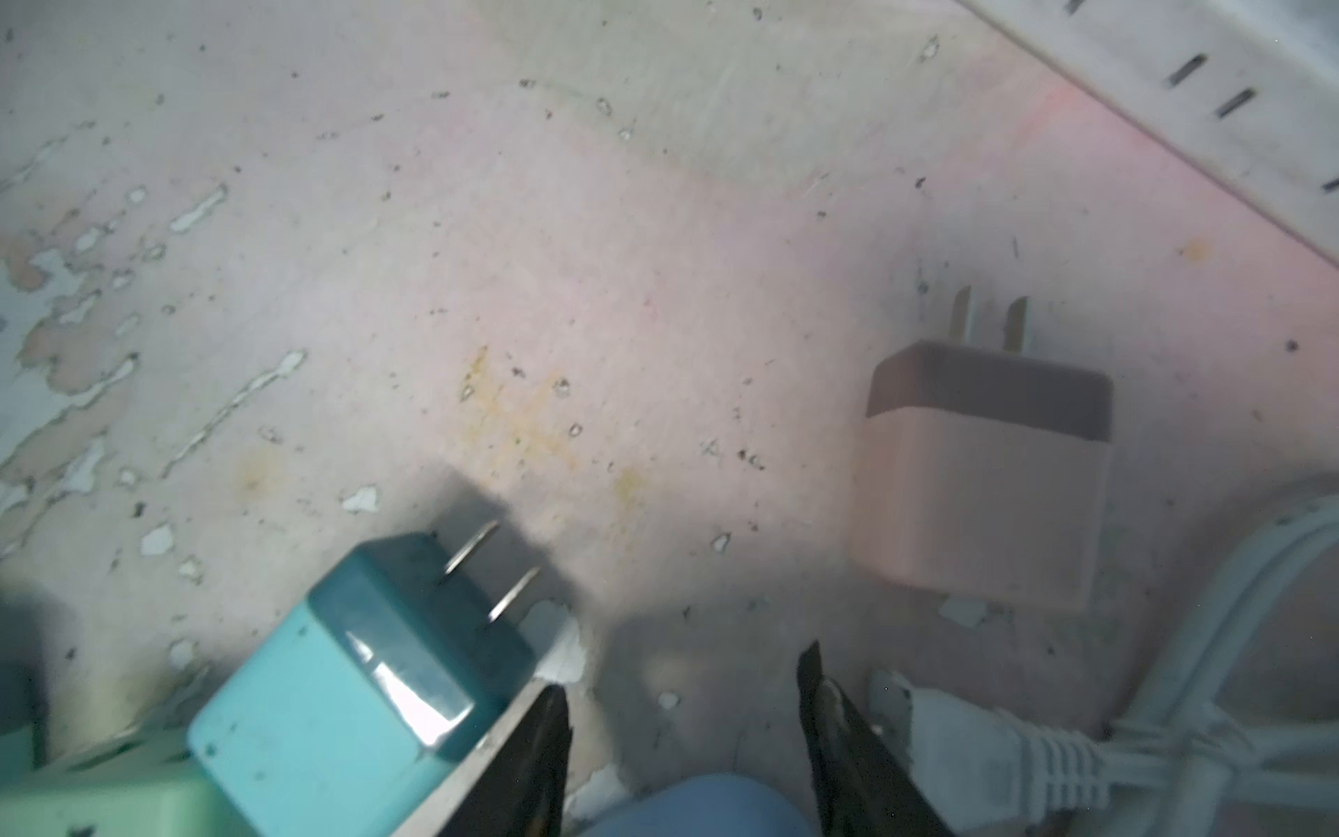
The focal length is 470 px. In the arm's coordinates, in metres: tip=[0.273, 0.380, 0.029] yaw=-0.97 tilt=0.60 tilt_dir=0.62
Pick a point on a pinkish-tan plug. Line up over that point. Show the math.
Pinkish-tan plug: at (986, 478)
Where the gripper would land: (679, 677)
Offset right in the image ≈ 0.058 m
Offset up in the image ≈ 0.043 m
Image right, in the arm's axes = (cos(yaw), sin(yaw)) = (cos(-0.97), sin(-0.97)) = (0.565, -0.825)
Image up, in the arm's axes = (-sin(yaw), cos(yaw)) = (0.825, 0.565)
Move = offset right × image right + offset up × image up = 0.058 × (0.565, -0.825) + 0.043 × (0.825, 0.565) = (0.068, -0.024) m
New position = tip + move = (0.273, 0.380) + (0.068, -0.024) = (0.341, 0.356) m
Length of the move = √(0.068² + (-0.024)²) = 0.072 m
Lined up before moving (within 0.02 m)? 0.072 ≥ 0.02, so no
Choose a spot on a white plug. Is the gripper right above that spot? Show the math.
White plug: at (1013, 755)
Where the gripper would land: (679, 677)
Offset right in the image ≈ 0.069 m
Offset up in the image ≈ -0.010 m
Image right, in the arm's axes = (cos(yaw), sin(yaw)) = (cos(-0.97), sin(-0.97)) = (0.565, -0.825)
Image up, in the arm's axes = (-sin(yaw), cos(yaw)) = (0.825, 0.565)
Move = offset right × image right + offset up × image up = 0.069 × (0.565, -0.825) + (-0.010) × (0.825, 0.565) = (0.031, -0.063) m
New position = tip + move = (0.273, 0.380) + (0.031, -0.063) = (0.304, 0.317) m
Length of the move = √(0.031² + (-0.063)²) = 0.070 m
Lined up (within 0.02 m)? 0.070 ≥ 0.02, so no
